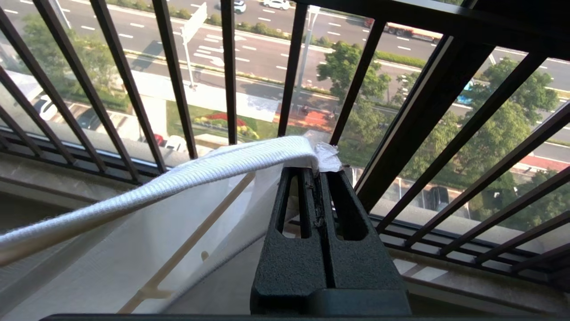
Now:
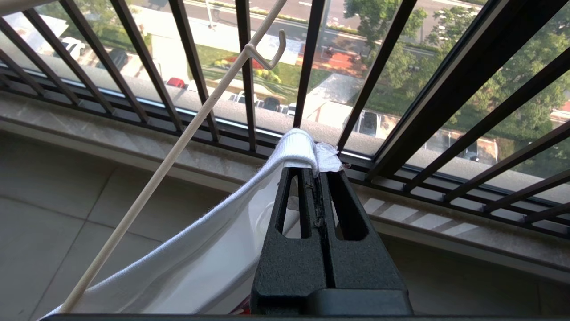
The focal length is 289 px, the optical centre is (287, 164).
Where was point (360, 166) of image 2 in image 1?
hidden
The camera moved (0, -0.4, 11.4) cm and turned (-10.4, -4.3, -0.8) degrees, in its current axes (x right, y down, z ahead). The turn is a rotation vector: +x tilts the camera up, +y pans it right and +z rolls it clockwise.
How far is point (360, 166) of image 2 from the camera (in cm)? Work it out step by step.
Match in image 1: hidden, so can't triangulate
Estimated depth ≈ 83.2 cm
